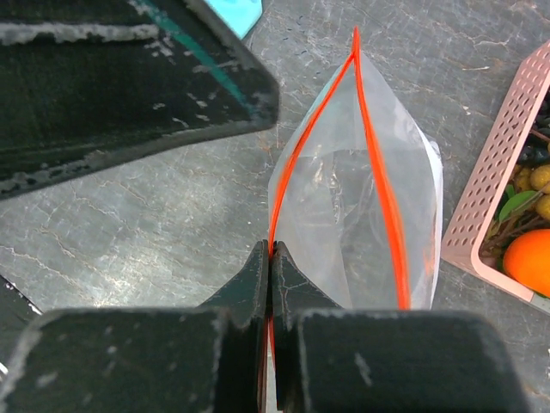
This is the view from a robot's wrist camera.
The depth of the point at (368, 44) is 40.7 cm.
The range from the camera to the point at (97, 223) is 37.2 cm.
The distance of the point at (258, 223) from the point at (128, 214) is about 14.5 cm.
From the lens, the point at (23, 144) is about 6.1 cm away.
